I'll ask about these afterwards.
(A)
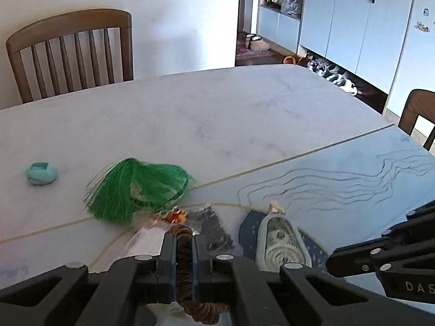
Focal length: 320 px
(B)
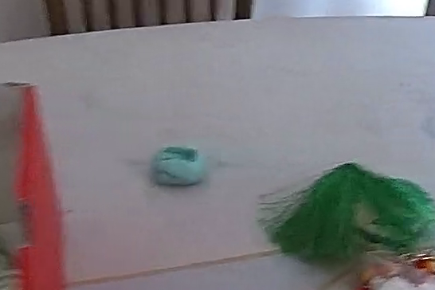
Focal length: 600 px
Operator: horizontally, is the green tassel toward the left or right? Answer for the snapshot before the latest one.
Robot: left
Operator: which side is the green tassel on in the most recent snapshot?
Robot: right
